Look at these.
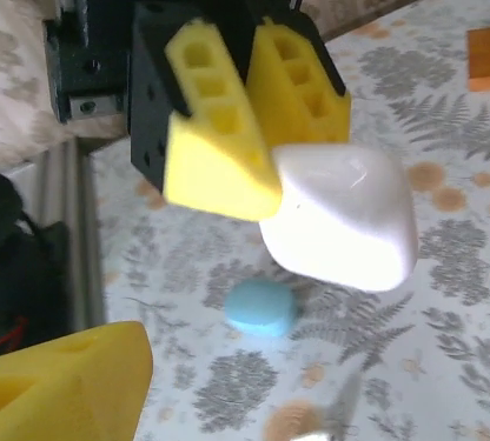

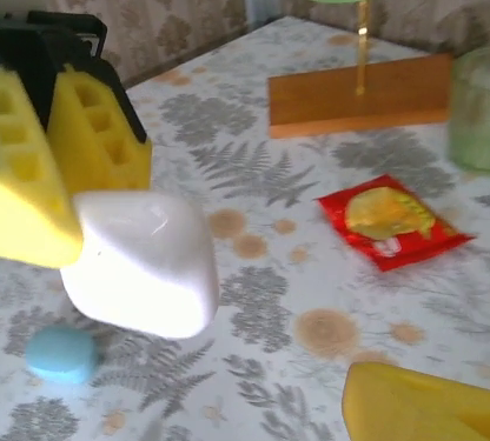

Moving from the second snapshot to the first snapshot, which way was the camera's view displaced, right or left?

Left.

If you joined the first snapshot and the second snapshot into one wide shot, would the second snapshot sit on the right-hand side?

Yes.

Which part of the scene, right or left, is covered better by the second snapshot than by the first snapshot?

Right.

